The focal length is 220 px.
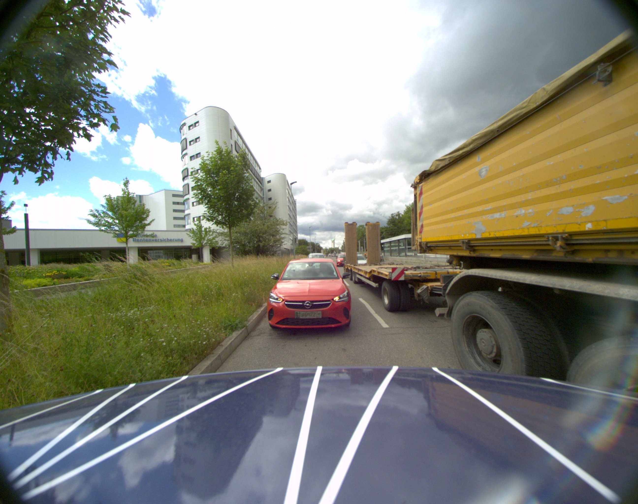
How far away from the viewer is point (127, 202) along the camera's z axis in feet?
51.9

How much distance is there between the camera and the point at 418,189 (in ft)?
11.3

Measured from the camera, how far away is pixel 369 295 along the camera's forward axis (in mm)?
8641

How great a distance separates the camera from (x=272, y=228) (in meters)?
20.5

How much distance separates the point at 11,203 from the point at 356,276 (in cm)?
2072

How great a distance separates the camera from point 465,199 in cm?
231

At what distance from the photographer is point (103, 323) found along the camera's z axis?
4.27 m

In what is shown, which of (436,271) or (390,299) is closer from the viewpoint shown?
(390,299)

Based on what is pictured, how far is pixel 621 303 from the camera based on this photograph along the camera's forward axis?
5.00 feet

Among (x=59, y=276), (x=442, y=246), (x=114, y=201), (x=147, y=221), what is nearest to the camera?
(x=442, y=246)

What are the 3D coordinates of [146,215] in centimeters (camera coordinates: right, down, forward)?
(-1292, -287, 1663)

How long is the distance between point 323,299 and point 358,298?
4263 mm

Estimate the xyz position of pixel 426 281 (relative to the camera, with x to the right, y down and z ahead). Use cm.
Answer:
(244, 63, 516)

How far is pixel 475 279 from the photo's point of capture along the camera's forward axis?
2.87 m

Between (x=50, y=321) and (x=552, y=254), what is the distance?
25.3 ft

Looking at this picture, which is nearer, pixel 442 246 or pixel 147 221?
pixel 442 246

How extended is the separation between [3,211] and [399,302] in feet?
71.5

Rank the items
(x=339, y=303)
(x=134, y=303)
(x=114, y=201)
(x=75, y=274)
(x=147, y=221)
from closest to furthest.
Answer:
(x=339, y=303) < (x=134, y=303) < (x=75, y=274) < (x=114, y=201) < (x=147, y=221)

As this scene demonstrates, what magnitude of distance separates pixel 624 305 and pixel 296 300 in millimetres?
3663

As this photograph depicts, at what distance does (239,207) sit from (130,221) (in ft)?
34.2

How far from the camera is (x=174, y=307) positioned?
4.76m

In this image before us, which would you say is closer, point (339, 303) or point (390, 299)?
point (339, 303)

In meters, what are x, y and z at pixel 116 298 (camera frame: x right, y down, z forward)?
(-4.92, 1.05, 5.40)
